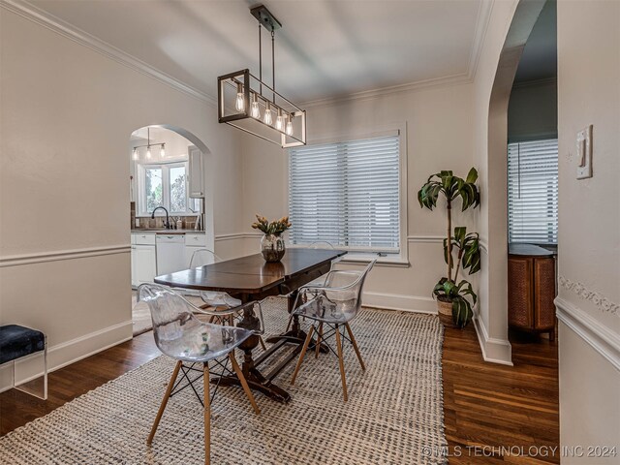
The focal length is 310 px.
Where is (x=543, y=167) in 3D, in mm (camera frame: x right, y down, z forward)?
(2656, -742, 3465)

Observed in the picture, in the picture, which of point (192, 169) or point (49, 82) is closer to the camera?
point (49, 82)

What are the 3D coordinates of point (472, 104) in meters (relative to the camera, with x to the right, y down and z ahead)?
(1.83, -1.45, 3.44)

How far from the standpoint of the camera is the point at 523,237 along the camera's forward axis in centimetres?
357

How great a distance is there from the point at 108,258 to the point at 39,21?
1.94 m

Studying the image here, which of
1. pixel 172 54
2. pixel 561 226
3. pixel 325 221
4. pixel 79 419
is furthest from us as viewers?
pixel 325 221

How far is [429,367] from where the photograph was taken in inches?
94.0

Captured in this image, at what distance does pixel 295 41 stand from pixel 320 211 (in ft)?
7.08

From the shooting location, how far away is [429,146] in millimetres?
3654

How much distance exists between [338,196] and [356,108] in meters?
1.17

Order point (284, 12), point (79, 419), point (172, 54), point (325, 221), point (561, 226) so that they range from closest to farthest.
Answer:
point (561, 226) < point (79, 419) < point (284, 12) < point (172, 54) < point (325, 221)

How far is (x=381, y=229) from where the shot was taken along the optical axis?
399 centimetres

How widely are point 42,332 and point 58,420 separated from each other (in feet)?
2.17

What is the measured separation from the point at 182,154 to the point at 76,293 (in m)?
3.68

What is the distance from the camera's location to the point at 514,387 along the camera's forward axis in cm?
212

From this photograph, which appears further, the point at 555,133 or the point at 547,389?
the point at 555,133

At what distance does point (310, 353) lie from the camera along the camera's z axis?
8.79 feet

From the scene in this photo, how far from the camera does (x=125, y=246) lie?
3.03 m

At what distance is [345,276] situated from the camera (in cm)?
309

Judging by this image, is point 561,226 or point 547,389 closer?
point 561,226

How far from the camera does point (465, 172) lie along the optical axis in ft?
11.5

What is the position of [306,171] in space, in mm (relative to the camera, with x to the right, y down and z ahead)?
(-49, -872, 4395)

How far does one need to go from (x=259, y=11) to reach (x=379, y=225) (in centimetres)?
265
